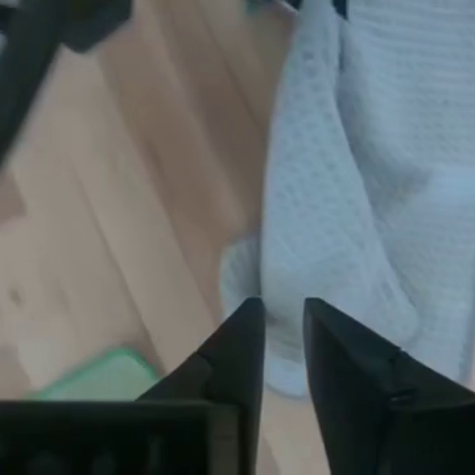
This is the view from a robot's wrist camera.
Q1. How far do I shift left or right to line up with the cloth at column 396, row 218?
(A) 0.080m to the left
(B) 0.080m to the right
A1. (B) 0.080m to the right

